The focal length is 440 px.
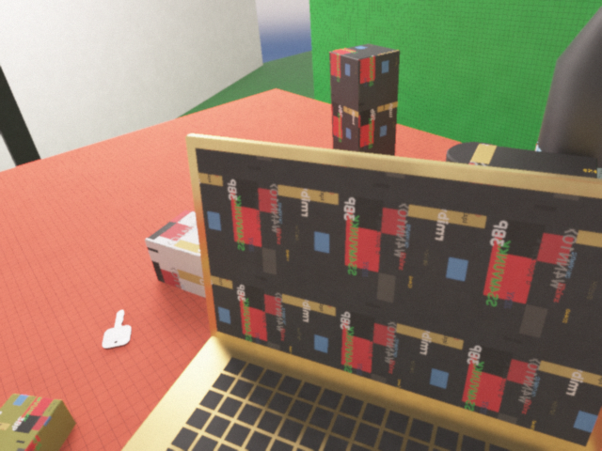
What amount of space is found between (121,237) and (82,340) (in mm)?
197

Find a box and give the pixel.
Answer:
(364, 99)

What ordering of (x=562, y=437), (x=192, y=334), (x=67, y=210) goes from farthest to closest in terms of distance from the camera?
(x=67, y=210) → (x=192, y=334) → (x=562, y=437)

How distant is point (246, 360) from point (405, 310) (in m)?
0.165

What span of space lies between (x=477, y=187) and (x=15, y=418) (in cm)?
39.1

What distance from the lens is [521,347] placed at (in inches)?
11.99

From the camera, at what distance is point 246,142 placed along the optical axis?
334mm

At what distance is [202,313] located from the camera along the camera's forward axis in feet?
1.600

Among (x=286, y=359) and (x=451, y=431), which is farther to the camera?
(x=286, y=359)

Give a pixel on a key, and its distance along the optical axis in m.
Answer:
[118, 334], 0.465 m

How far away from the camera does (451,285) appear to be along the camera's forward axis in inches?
12.12

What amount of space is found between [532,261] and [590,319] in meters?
0.051

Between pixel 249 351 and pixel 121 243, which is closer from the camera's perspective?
pixel 249 351

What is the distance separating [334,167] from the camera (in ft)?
1.016

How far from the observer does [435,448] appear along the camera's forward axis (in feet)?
1.080

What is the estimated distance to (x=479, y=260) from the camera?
0.292 metres

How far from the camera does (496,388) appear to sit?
32.6cm

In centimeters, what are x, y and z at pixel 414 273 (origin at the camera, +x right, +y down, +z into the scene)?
(8.2, 3.5, 31.7)

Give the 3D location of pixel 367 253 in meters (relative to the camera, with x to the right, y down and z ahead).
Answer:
(0.049, 0.021, 0.326)
